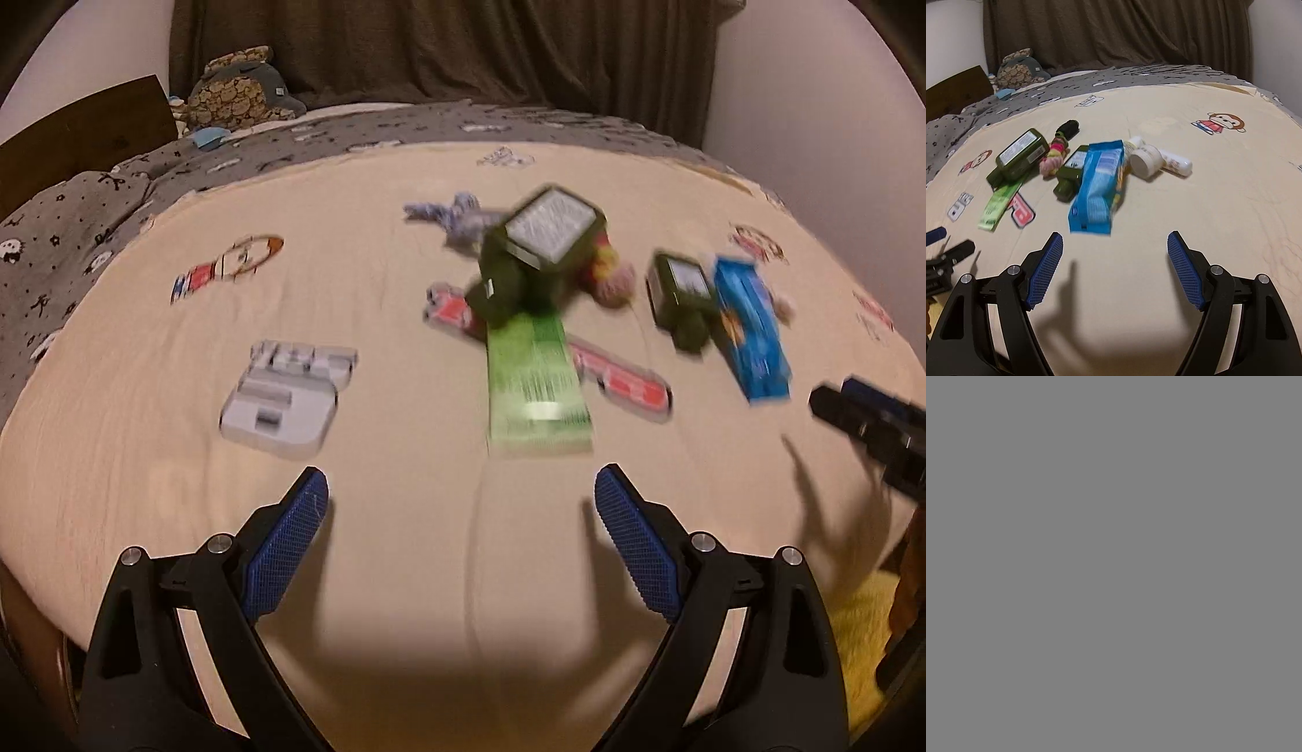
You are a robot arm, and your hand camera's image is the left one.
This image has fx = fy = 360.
Report the depth value at the grey-blue crumpled scrap at (456, 216). Report lengths in millimetres. No need to be exact.
Answer:
It's about 237 mm away.
What's the z-distance of the surface at (314, 432) from the camera (millimetres)? No need to be exact.
Answer:
It's 144 mm away.
Depth to the surface at (236, 363), please. Report lengths in millimetres. No need to be exact.
Answer:
Depth: 174 mm.
The grey-blue crumpled scrap at (456, 216) is how far from the surface at (689, 342) (millimetres)? No need to be exact.
Answer:
They're about 175 mm apart.
What distance is the surface at (577, 249) from the camera at (millimetres)? No need to be exact.
Answer:
Roughly 174 mm from the viewpoint.
What's the depth of the surface at (381, 210) in this frame (millimetres)? No need to be exact.
Answer:
305 mm.
